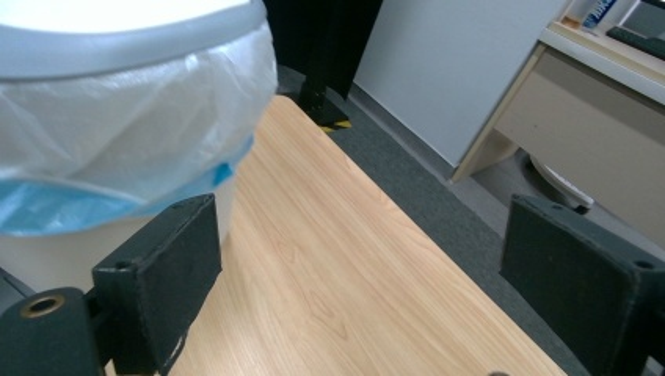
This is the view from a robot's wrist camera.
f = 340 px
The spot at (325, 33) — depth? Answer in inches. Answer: 56.5 inches
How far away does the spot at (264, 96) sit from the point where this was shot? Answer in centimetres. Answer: 21.3 centimetres
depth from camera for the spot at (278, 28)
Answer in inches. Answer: 60.7 inches
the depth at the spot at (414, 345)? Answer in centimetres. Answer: 34.7 centimetres
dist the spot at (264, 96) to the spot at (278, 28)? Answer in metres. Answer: 1.500 metres
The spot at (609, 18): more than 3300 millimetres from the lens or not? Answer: No
